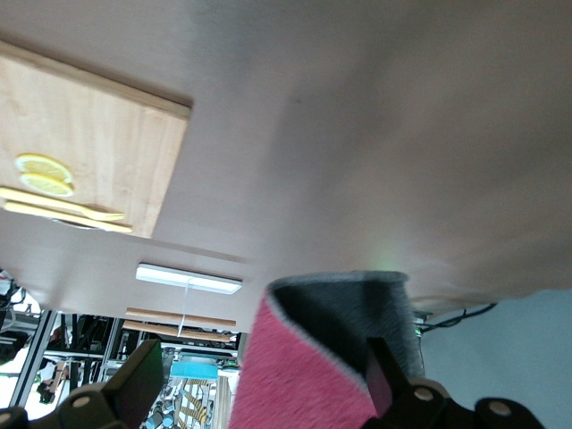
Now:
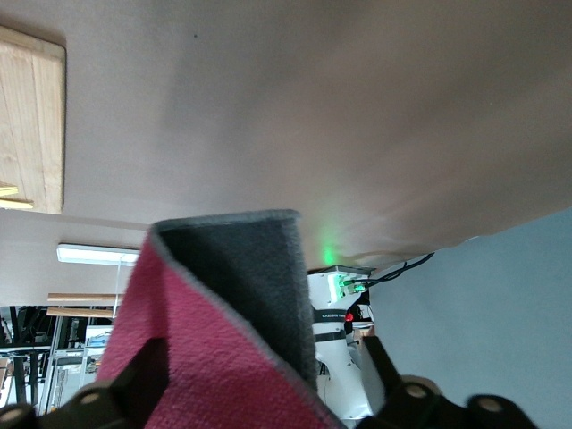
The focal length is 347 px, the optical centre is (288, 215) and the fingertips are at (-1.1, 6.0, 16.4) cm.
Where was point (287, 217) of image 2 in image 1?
[395, 280]
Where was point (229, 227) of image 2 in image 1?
[337, 284]
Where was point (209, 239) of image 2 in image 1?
[319, 294]
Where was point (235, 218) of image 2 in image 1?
[343, 277]
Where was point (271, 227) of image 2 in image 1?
[379, 287]
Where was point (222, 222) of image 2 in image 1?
[331, 279]
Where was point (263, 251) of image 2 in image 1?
[371, 307]
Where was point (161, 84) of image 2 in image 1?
[261, 137]
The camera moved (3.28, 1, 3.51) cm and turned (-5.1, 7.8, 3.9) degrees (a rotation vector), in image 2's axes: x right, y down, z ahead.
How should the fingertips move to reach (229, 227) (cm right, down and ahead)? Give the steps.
Match in image 1: (337, 284)
Lens distortion: small
Without the rotation = (337, 284) rotated by (5.1, -7.8, -3.9) degrees = (293, 250)
Disparity in x = 293 − 229 = 64 px
Pixels from centre = 293 − 288 = 5 px
Depth = (focal length × move right − pixels from centre × move ahead) / disparity = (347 × 3.28 − 5 × 3.51) / 64 = (1138.16 − 17.55) / 64 = 1120.61 / 64 = 17.5 cm
Right of the camera = (x − centre x) × depth / focal length = (229 − 288) × 17.5 / 347 = -3.0 cm
Down from the camera = (y − centre y) × depth / focal length = (227 − 215) × 17.5 / 347 = 0.6 cm
Offset = (right, down, depth) − fingertips = (-3.0, 0.6, 17.5) − (-1.1, 6.0, 16.4) = (-1.9, -5.4, 1.1) cm
Is that point where the fingertips would close? no
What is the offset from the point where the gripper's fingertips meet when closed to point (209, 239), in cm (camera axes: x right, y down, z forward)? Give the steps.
Match in image 1: (319, 294)
Lens distortion: small
Without the rotation = (319, 294) rotated by (5.1, -7.8, -3.9) degrees = (276, 261)
Disparity in x = 276 − 209 = 67 px
Pixels from centre = 276 − 288 = -12 px
Depth = (focal length × move right − pixels from centre × move ahead) / disparity = (347 × 3.28 − (-12) × 3.51) / 67 = (1138.16 − (-42.12)) / 67 = 1180.28 / 67 = 17.6 cm
Right of the camera = (x − centre x) × depth / focal length = (209 − 288) × 17.6 / 347 = -4.0 cm
Down from the camera = (y − centre y) × depth / focal length = (239 − 215) × 17.6 / 347 = 1.2 cm
Offset = (right, down, depth) − fingertips = (-4.0, 1.2, 17.6) − (-1.1, 6.0, 16.4) = (-2.9, -4.8, 1.2) cm
Is that point where the fingertips would close? no
